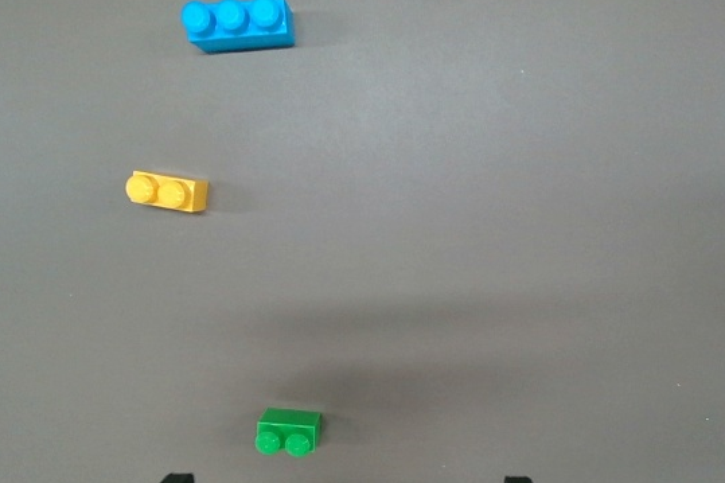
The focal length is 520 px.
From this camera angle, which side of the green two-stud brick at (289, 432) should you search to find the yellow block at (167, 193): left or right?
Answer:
left
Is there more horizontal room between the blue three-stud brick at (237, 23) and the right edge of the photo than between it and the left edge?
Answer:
yes
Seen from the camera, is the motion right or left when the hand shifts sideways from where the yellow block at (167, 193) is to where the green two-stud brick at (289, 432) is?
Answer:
right
